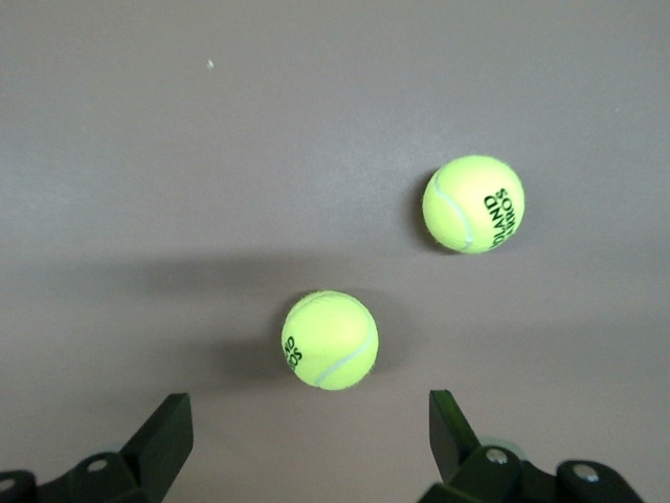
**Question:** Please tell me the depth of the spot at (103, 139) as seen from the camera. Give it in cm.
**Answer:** 30.5 cm.

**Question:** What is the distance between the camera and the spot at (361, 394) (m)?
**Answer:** 0.326 m.

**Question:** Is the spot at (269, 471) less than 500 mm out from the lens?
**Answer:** Yes.

